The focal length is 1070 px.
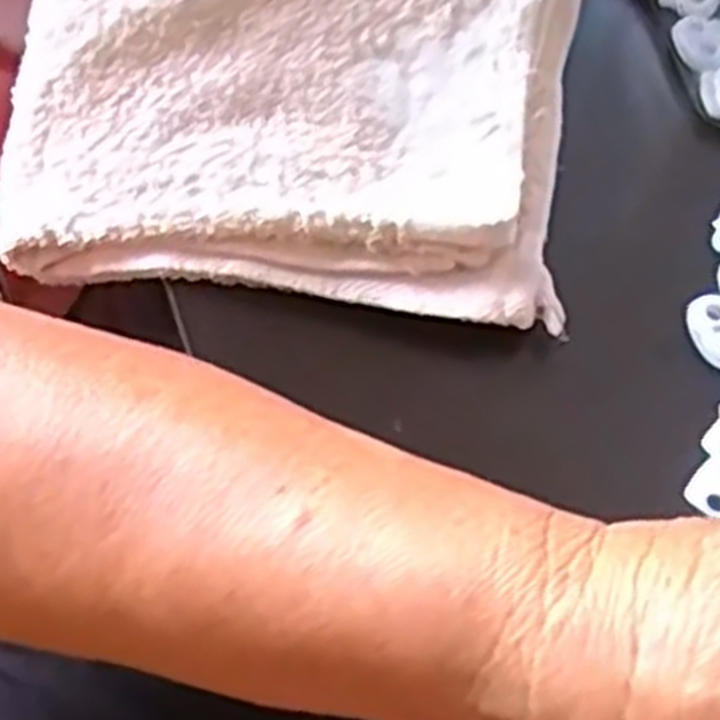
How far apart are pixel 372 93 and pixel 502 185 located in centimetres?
5.4

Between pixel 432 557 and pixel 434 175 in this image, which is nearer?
pixel 432 557

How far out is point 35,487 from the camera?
23.5 centimetres

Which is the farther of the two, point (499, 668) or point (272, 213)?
point (272, 213)

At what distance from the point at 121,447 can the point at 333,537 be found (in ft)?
0.177

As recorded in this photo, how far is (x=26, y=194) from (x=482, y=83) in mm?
147

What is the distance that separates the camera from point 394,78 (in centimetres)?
33.4

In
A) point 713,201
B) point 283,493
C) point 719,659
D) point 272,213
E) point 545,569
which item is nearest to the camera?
point 719,659

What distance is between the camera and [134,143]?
31.8cm

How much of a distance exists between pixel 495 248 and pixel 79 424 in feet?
0.428

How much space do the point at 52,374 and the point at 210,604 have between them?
0.226ft

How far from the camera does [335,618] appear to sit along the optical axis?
0.210 metres

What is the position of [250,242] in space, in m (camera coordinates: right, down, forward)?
(-0.031, -0.034, 0.304)

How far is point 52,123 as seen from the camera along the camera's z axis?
0.325 m

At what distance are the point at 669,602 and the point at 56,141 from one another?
9.05 inches

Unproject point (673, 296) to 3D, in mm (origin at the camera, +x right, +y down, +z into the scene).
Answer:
(91, -19, 315)

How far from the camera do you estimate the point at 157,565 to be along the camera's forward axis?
225 mm

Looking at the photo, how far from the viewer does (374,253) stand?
0.303 m

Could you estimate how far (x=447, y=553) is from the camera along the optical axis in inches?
8.02

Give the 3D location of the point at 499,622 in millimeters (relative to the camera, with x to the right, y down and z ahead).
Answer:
(25, 47, 196)

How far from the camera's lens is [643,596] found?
18.6cm

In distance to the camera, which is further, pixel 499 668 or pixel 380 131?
pixel 380 131

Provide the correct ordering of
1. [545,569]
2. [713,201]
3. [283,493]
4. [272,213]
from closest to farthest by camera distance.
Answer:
[545,569] < [283,493] < [272,213] < [713,201]
